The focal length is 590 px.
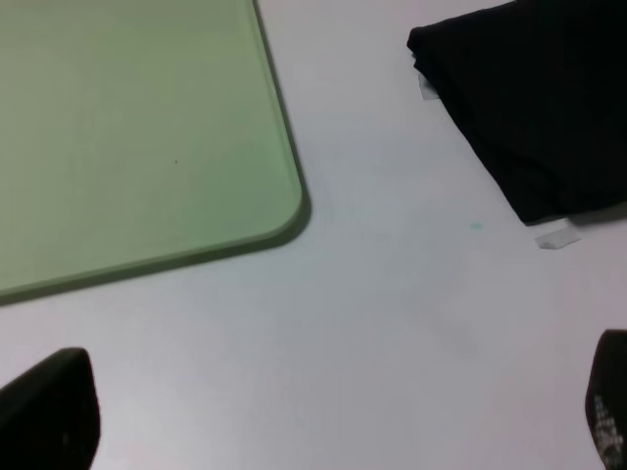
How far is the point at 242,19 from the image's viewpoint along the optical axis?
1.723 ft

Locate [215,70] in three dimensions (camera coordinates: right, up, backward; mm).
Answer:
(-80, 134, -495)

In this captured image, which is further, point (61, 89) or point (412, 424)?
point (61, 89)

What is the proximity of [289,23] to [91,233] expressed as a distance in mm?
254

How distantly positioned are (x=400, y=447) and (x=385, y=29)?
34.5 centimetres

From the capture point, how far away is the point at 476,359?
365 mm

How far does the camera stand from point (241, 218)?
1.376 ft

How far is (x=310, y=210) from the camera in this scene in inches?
16.76

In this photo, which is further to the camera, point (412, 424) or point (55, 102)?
point (55, 102)

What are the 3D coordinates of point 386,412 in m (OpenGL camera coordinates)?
(0.043, -0.106, -0.351)

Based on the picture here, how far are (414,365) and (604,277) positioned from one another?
0.139 m

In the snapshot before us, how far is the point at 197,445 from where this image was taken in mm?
346

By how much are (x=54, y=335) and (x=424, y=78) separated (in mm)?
334

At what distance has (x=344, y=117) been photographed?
18.43 inches

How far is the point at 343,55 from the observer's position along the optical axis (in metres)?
0.504

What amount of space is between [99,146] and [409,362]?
0.281 m

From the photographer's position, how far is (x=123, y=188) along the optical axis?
43.6 centimetres

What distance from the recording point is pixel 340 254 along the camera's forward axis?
406 mm

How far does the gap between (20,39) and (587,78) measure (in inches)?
18.38

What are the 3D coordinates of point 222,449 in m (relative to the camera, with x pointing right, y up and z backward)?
(-0.051, -0.125, -0.344)
